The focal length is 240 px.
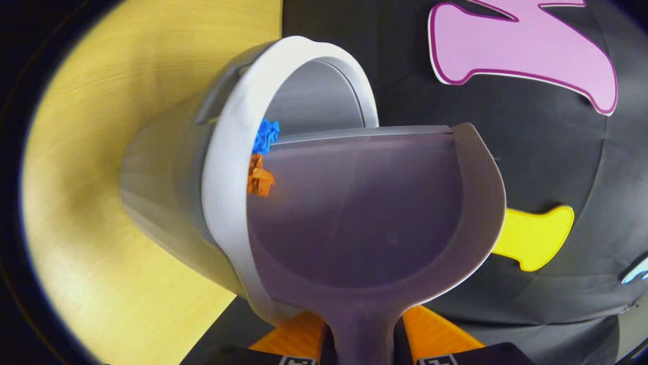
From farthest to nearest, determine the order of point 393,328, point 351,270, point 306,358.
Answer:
1. point 351,270
2. point 393,328
3. point 306,358

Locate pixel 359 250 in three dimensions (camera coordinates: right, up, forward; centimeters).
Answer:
(2.2, -5.0, 14.2)

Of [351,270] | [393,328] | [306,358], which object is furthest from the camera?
[351,270]

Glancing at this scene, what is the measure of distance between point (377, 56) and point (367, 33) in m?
0.05

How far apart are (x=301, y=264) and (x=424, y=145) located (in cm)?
13.4

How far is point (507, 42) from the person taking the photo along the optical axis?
0.20m

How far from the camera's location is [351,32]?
1.053ft

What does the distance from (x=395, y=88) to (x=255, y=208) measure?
31.3cm

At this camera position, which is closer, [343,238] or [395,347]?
[395,347]

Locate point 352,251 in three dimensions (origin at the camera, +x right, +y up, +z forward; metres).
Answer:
(0.018, -0.051, 0.143)

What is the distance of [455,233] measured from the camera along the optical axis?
0.13 m

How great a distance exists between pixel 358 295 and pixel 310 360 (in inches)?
2.70

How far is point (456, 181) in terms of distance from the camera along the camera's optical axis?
0.485 ft

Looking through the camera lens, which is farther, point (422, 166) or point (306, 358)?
point (422, 166)

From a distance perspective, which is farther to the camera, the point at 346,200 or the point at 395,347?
the point at 346,200

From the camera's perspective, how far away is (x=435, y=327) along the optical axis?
0.257ft

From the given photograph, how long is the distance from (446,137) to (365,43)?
27.5 centimetres

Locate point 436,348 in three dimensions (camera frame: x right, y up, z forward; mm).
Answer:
(41, -75, 61)

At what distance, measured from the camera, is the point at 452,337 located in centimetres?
6.7

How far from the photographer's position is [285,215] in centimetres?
16.4

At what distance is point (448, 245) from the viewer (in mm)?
132

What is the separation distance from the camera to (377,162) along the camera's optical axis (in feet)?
0.54

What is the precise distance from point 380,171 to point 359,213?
0.125 ft
